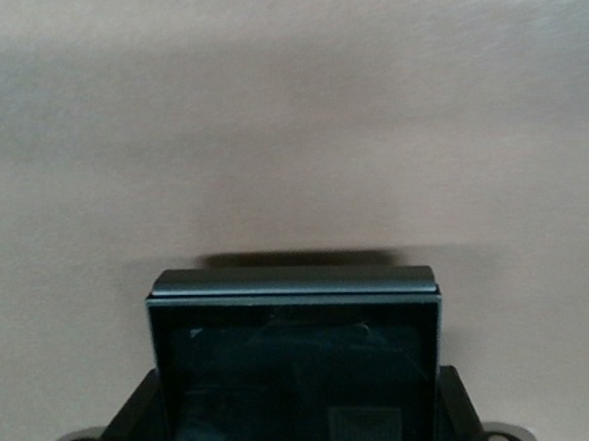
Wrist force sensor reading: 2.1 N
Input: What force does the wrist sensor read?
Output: The wrist sensor reads 2.1 N.
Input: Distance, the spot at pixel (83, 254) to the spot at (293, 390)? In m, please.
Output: approximately 0.071 m
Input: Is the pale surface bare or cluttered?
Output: Bare
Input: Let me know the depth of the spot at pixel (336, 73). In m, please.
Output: approximately 0.133 m
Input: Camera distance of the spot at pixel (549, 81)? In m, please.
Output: approximately 0.131 m
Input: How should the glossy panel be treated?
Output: Gently, avoiding scratches
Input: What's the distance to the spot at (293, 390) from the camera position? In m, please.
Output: approximately 0.136 m
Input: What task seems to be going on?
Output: No clear task is visible, as the gripper is just facing a plain surface.
